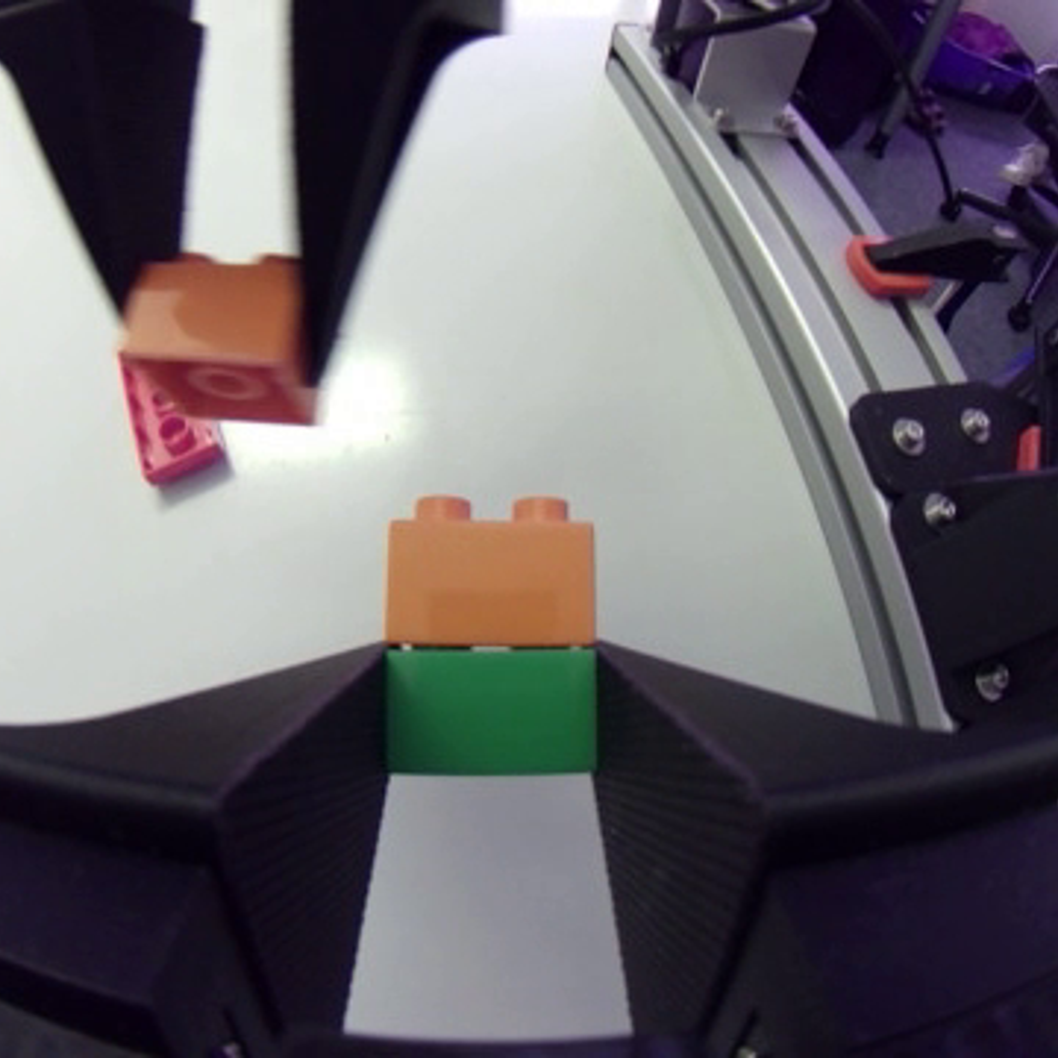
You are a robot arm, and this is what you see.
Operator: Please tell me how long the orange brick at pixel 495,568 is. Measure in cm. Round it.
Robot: Estimated 3cm.
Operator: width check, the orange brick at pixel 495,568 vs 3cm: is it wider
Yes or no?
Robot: No.
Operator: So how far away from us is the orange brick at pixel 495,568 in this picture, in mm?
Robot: It's about 104mm away.
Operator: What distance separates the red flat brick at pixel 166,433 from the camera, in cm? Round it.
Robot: It's 23cm away.
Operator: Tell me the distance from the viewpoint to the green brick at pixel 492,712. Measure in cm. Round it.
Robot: 10cm, roughly.
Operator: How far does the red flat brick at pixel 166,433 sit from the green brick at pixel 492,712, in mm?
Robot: Around 188mm.
